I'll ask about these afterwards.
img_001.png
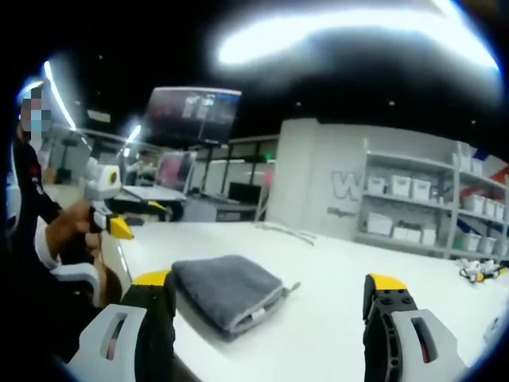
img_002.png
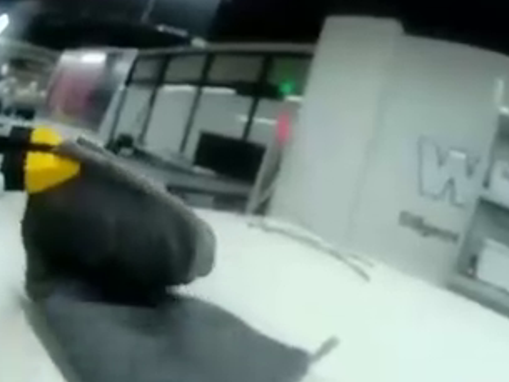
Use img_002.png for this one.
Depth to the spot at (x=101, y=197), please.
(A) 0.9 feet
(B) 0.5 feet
(A) 0.9 feet
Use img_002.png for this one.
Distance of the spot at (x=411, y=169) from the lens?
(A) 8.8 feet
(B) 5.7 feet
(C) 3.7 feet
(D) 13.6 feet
(A) 8.8 feet
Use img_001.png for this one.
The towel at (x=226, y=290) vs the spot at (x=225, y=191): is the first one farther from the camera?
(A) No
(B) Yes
(A) No
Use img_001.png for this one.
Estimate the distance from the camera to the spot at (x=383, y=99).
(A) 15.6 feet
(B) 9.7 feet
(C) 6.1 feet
(C) 6.1 feet
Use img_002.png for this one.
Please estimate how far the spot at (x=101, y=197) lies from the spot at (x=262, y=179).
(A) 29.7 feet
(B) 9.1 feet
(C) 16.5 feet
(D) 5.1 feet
(B) 9.1 feet
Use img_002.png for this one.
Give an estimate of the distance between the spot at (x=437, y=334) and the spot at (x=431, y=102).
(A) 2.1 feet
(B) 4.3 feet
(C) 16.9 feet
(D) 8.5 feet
(D) 8.5 feet
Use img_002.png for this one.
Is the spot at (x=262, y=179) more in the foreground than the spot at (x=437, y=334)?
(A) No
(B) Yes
(A) No
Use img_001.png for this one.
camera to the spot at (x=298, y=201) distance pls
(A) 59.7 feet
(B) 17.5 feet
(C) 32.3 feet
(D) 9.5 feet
(D) 9.5 feet
